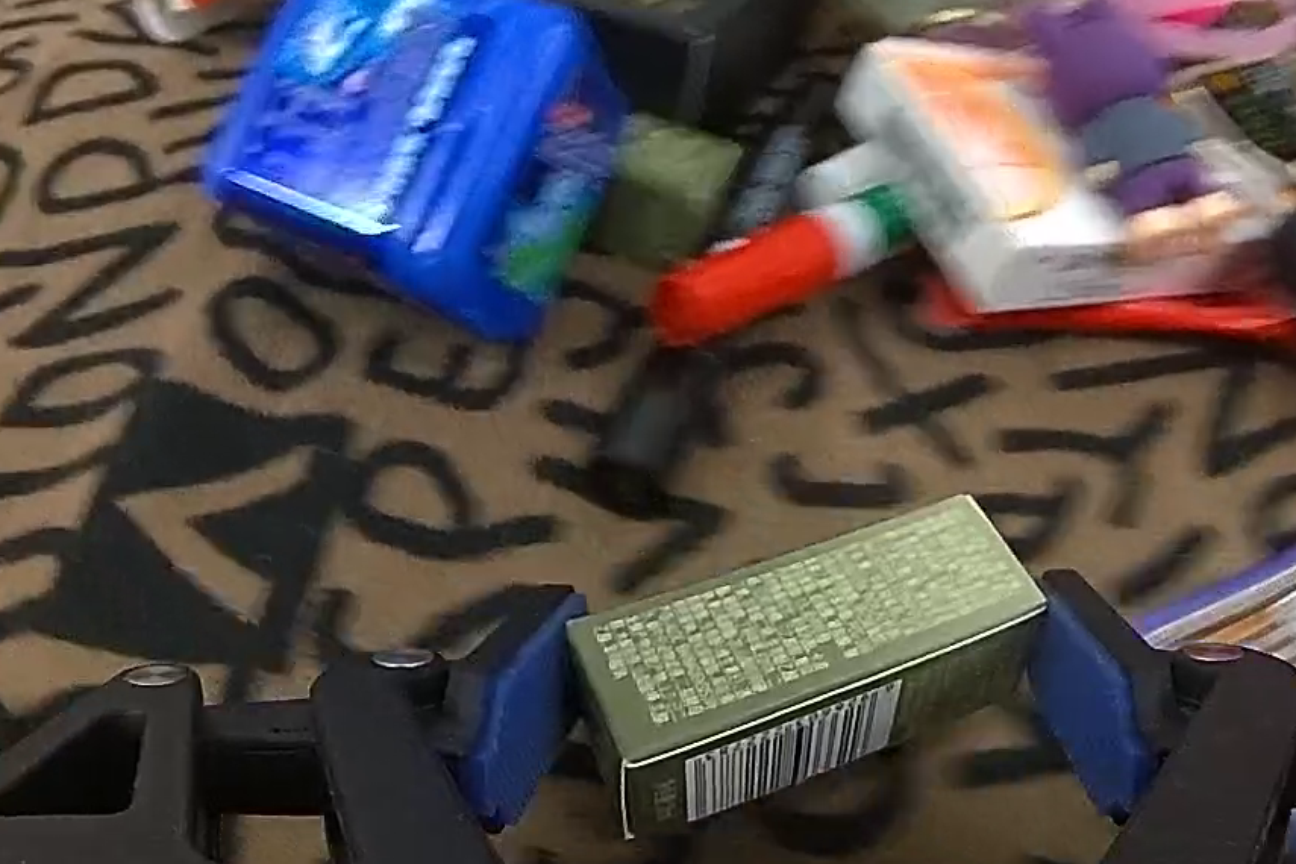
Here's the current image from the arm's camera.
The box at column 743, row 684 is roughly 3 centimetres across.
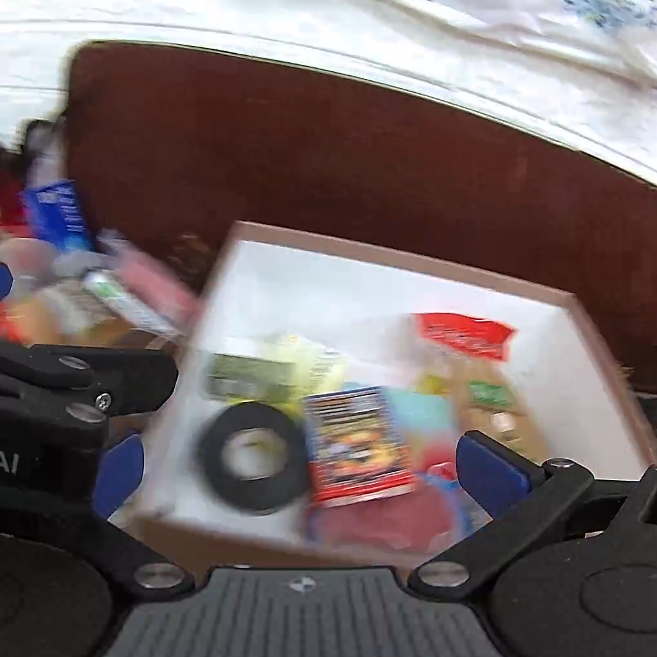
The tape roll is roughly 7 centimetres across.
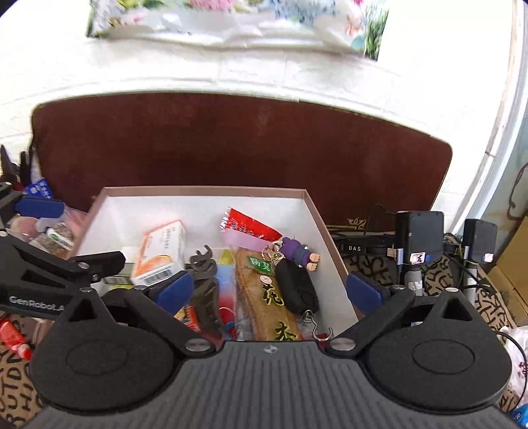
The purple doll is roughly 3 centimetres across.
